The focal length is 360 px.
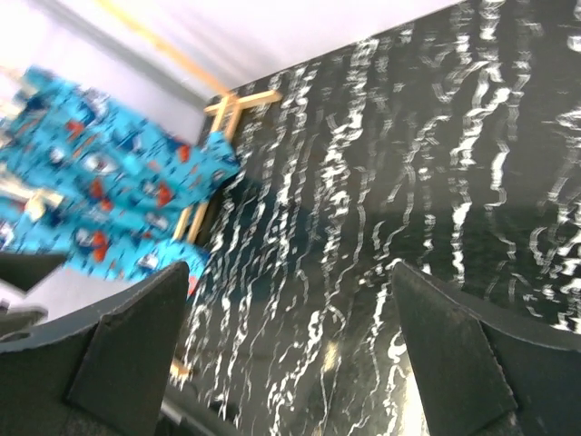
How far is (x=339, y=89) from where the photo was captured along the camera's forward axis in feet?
2.142

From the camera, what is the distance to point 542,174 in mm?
385

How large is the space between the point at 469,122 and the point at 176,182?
0.543m

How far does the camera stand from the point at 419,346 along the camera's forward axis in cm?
11.8

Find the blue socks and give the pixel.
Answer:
(101, 201)

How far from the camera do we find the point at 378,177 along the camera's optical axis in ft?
1.741

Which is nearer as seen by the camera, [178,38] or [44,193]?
[44,193]

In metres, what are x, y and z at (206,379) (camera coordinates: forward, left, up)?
(0.636, 0.158, -0.283)

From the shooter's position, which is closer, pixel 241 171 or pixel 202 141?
pixel 241 171

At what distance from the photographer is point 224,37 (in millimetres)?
741

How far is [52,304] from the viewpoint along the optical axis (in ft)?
2.553

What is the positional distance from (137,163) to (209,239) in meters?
0.215

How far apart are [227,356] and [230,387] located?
0.051 meters

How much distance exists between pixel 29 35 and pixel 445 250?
0.908m

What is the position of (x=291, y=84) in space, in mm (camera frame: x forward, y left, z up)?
(764, 5, 297)

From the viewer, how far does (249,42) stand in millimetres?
737

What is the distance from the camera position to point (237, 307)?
64.3cm
